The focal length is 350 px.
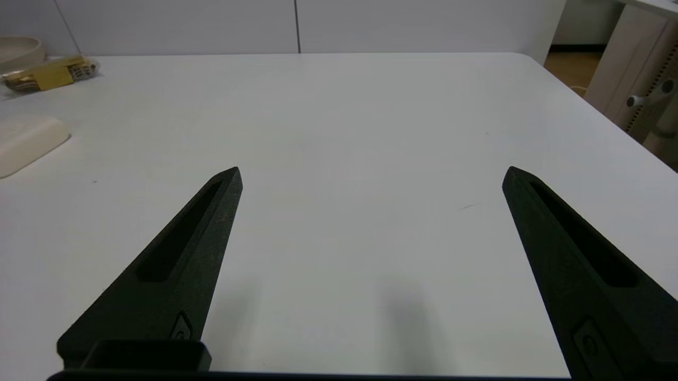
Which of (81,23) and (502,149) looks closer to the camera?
(502,149)

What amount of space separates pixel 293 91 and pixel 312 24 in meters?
0.178

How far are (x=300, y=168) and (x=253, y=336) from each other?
0.581ft

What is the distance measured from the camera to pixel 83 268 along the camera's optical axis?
0.827 feet

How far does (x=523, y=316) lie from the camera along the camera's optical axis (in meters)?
0.213

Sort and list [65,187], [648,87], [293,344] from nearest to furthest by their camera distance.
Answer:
[293,344] < [65,187] < [648,87]

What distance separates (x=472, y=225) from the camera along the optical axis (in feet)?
0.906

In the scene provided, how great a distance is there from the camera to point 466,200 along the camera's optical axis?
301 mm

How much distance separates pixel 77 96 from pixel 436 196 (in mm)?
527

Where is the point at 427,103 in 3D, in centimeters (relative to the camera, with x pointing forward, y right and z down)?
(45.5, 11.3, -12.1)

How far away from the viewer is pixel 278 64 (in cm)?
57.8

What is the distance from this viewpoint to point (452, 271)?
0.242 meters

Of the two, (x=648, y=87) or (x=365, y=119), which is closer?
(x=365, y=119)

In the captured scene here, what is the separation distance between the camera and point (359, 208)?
0.297 m

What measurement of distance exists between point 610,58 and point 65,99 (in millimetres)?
1406

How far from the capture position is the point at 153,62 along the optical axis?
60.6cm

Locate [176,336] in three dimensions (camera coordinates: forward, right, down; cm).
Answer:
(8.1, -3.9, 3.4)

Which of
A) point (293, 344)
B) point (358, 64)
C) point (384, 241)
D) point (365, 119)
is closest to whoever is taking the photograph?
point (293, 344)

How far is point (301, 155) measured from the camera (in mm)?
362

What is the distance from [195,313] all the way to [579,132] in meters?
0.444

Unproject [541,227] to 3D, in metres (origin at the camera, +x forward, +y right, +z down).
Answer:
(0.106, 0.061, 0.010)

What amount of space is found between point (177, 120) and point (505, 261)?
39.9cm

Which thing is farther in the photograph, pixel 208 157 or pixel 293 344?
pixel 208 157
